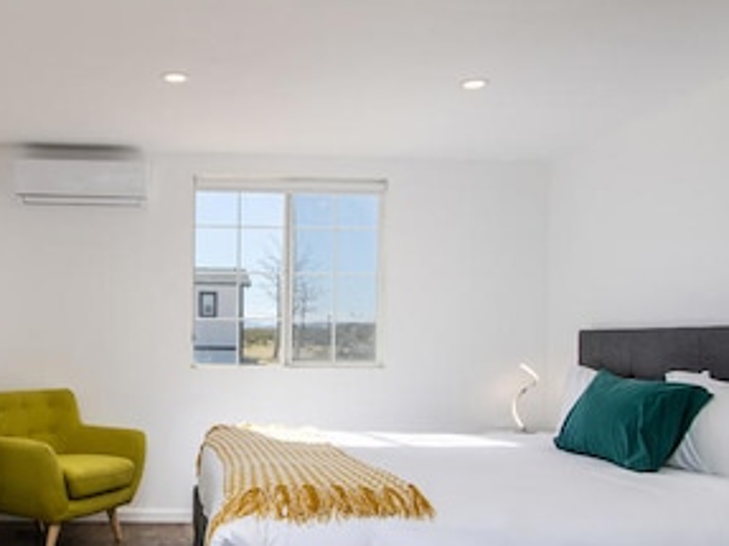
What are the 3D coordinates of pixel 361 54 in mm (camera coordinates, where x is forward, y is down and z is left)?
(3371, -892, 35)

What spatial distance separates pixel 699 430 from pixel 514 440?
1002 millimetres

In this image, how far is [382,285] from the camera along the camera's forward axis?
17.4 feet

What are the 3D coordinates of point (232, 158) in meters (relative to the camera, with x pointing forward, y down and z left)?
(5.04, -0.73, 0.86)

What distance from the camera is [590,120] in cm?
458

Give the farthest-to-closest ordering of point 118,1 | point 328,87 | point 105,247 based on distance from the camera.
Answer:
point 105,247, point 328,87, point 118,1

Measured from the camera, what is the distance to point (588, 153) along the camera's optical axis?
5113 mm

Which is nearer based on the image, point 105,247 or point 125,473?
point 125,473

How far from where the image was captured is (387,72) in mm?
3613

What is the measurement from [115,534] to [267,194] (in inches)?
92.7

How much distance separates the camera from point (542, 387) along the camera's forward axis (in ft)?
17.8

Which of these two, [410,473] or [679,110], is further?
[679,110]

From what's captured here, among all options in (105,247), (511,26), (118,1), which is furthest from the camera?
(105,247)

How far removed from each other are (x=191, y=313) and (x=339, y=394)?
3.58 ft

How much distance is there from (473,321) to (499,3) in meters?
2.73

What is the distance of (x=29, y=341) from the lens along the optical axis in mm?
4643

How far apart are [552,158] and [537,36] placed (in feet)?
7.40

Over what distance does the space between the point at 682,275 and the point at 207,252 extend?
267 cm

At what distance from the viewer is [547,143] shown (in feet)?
16.6

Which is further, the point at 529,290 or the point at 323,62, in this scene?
the point at 529,290

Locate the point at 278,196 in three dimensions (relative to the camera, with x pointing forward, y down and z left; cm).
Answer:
(522, -50, 59)

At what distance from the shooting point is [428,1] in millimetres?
2901

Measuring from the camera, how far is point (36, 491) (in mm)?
3589
